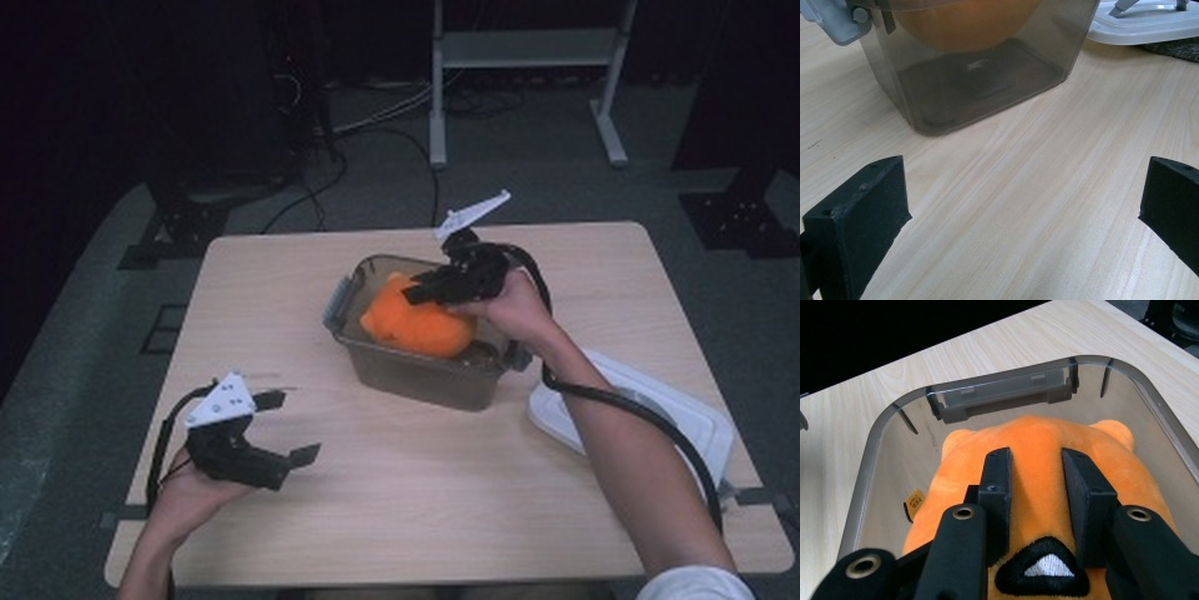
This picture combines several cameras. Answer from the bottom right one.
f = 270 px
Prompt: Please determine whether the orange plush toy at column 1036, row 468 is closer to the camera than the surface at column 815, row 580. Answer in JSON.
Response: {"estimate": true}

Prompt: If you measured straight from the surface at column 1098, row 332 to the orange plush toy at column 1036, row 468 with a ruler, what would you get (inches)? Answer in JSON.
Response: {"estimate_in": 14.8}

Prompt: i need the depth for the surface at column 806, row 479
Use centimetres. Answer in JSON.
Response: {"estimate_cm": 32.0}

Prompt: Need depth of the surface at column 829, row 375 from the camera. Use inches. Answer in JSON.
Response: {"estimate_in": 22.8}

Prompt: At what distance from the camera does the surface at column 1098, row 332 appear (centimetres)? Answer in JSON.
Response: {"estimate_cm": 39.5}

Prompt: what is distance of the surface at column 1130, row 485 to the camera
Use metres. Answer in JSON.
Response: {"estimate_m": 0.097}

